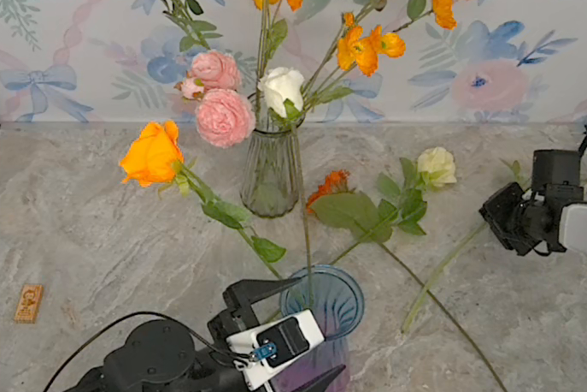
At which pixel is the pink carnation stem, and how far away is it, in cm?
(223, 118), 77.6 cm
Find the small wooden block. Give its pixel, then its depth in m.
(31, 304), 0.979 m
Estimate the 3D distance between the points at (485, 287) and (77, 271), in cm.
65.5
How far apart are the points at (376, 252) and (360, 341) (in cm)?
16.5
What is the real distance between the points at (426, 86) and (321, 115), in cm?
20.6
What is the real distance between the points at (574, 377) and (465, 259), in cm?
23.4
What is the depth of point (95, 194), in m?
1.137
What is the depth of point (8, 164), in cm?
117.9
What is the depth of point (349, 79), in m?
1.197
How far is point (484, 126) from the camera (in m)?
1.258
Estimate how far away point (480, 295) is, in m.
1.009
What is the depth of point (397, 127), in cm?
124.5
